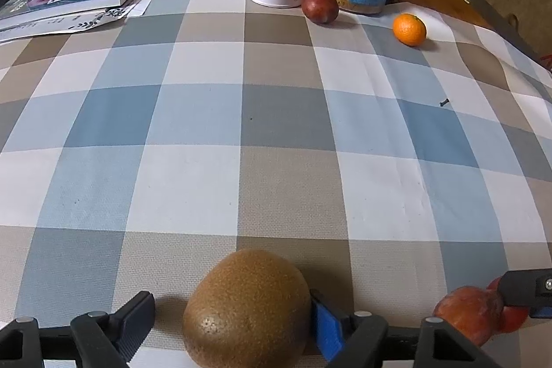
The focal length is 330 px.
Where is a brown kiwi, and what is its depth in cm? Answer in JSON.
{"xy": [247, 315], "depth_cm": 11.3}
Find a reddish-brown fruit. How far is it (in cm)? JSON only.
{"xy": [319, 6], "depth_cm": 27.1}
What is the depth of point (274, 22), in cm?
29.1
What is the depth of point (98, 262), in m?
0.178
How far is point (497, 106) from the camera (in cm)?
24.5
